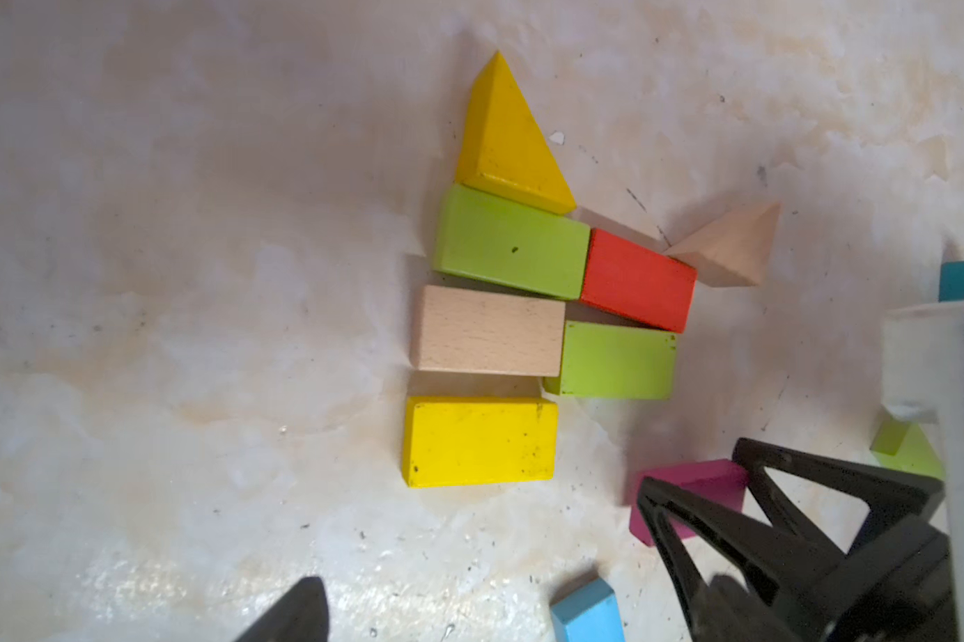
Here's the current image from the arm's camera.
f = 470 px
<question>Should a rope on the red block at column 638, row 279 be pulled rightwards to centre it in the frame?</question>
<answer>No</answer>
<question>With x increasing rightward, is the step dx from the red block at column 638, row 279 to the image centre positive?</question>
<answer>No</answer>
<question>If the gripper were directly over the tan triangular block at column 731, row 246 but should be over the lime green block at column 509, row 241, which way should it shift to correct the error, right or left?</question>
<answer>Left</answer>
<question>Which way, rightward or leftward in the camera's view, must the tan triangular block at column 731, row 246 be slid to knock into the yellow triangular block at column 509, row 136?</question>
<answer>Leftward</answer>
